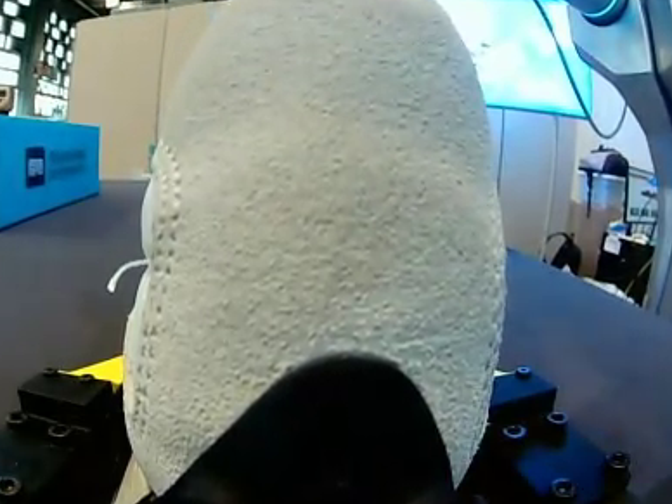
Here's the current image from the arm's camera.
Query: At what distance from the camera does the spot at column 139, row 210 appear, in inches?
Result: 19.3 inches
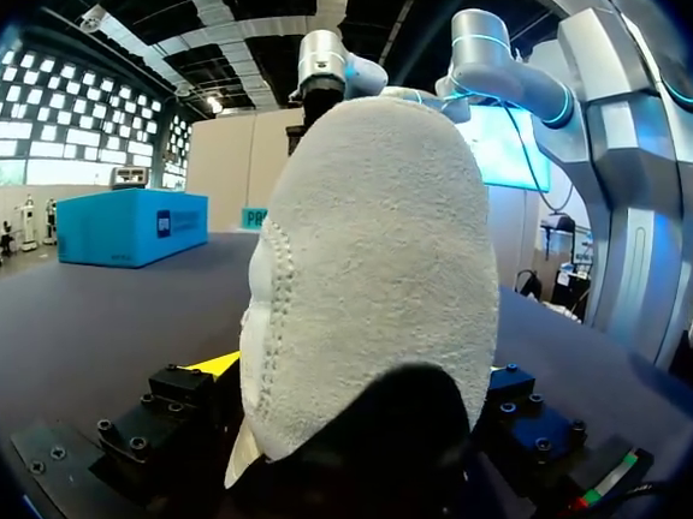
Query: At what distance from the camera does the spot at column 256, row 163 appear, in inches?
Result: 89.7 inches
